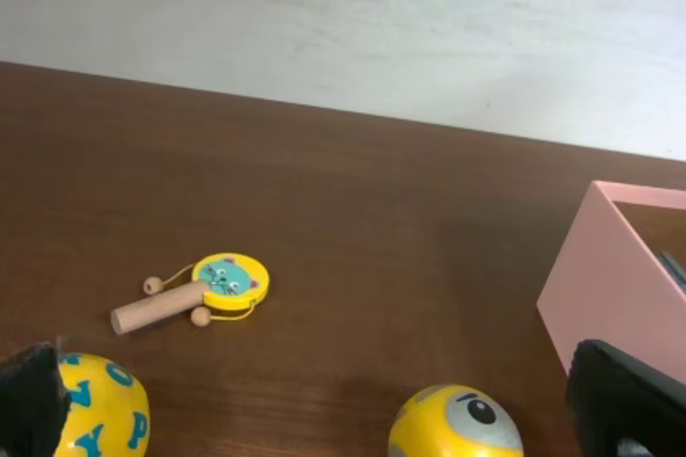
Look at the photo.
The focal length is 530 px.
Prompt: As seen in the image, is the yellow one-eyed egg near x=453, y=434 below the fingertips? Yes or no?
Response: Yes.

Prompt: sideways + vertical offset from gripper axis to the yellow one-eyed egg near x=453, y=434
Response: 54 millimetres right, 115 millimetres down.

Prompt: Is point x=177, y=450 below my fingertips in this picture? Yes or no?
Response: Yes.

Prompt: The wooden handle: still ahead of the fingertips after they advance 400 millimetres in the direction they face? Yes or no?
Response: No.

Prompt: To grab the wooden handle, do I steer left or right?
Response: Left.

